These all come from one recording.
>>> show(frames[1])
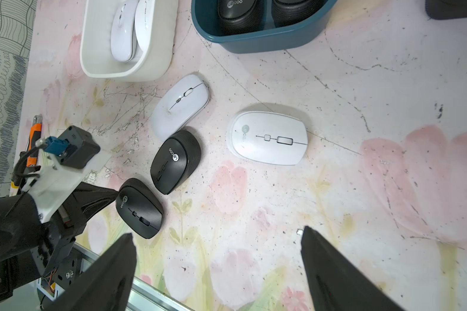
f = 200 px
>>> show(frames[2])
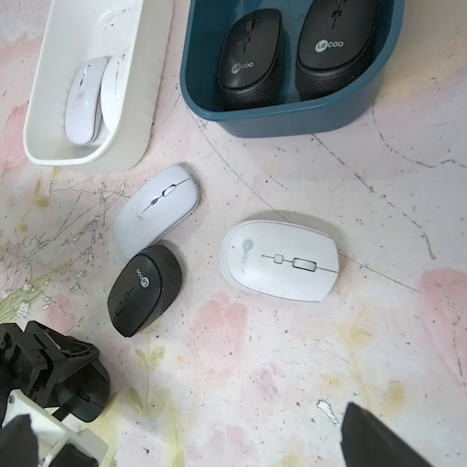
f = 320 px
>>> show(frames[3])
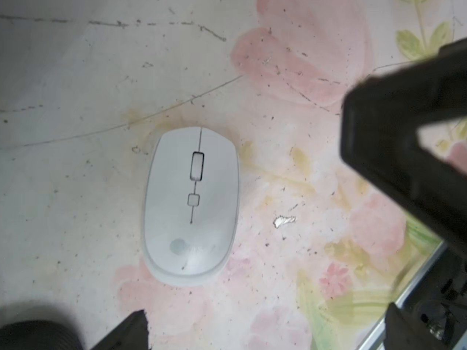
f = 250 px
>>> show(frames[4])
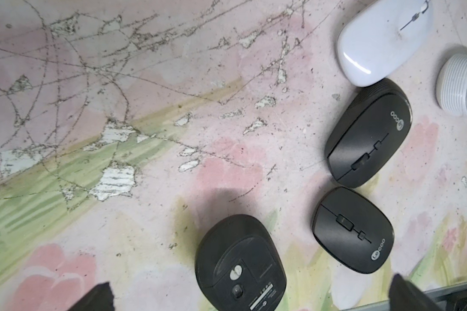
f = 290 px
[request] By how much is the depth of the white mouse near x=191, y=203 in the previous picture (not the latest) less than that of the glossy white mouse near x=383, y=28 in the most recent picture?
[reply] 8.4 cm.
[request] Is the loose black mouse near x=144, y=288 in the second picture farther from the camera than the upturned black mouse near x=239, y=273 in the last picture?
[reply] Yep.
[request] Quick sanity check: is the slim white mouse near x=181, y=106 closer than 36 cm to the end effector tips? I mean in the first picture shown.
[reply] Yep.
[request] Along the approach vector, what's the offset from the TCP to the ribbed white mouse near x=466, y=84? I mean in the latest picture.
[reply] 21.3 cm.
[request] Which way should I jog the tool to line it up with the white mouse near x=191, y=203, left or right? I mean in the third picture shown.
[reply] Left.
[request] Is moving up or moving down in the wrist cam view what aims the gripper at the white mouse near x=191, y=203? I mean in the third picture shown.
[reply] Up.
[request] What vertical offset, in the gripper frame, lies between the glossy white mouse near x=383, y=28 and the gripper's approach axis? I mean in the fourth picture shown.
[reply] Up: 5.6 cm.
